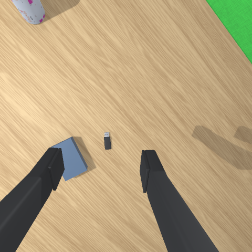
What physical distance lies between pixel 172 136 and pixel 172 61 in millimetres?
209

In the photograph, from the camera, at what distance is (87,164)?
0.428m

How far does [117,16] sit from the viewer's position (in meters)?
0.421

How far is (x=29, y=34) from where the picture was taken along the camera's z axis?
0.379 m

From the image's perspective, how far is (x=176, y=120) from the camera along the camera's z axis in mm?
472

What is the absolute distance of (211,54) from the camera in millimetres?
481

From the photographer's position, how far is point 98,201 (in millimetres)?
440

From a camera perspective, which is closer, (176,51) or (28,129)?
(28,129)

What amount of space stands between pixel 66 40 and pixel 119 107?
0.711 feet

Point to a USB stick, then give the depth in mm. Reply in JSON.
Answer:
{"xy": [107, 141], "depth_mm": 428}

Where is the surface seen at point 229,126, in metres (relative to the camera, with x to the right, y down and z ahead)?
(0.306, 0.002, 0.507)

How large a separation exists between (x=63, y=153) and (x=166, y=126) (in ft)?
0.941

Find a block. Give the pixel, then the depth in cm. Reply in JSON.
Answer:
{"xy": [71, 158], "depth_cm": 38.5}

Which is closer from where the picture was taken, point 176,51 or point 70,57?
point 70,57

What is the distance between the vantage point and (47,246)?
41.9 cm

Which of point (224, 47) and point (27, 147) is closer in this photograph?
point (27, 147)

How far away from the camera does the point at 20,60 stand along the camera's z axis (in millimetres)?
379

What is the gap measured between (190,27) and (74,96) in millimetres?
373

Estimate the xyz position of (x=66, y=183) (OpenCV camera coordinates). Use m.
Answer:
(-0.158, 0.155, 0.419)
